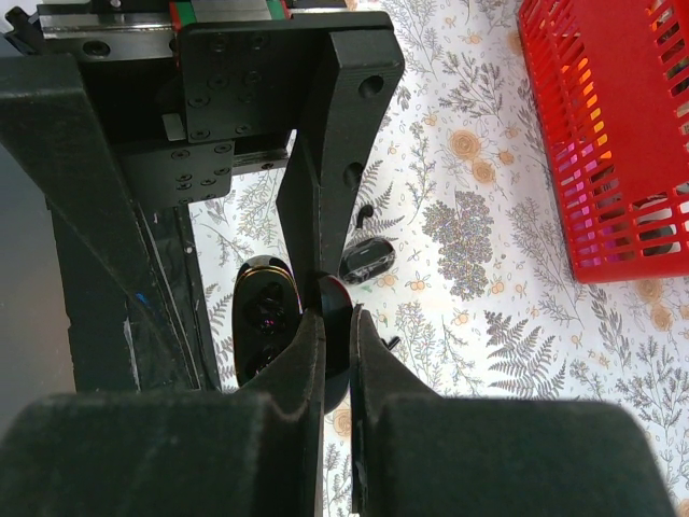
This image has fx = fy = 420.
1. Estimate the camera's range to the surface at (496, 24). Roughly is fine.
57 centimeters
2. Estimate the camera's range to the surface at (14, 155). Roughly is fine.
10 centimeters
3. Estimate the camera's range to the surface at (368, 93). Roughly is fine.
12 centimeters
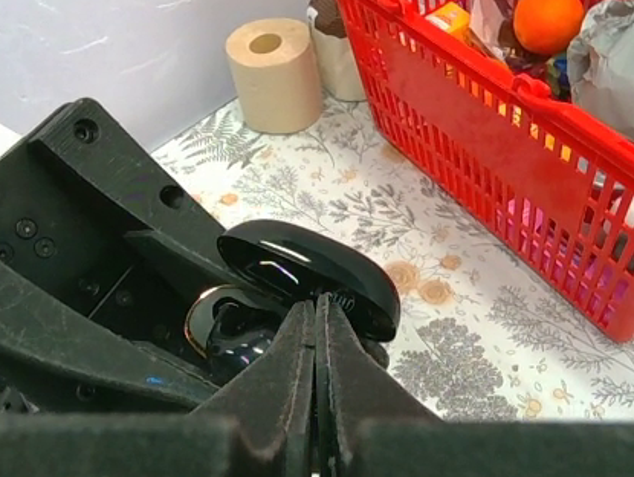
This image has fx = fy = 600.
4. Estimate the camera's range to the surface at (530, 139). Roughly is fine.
45 centimeters
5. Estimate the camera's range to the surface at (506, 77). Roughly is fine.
42 centimeters
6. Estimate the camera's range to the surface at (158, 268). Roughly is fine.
19 centimeters
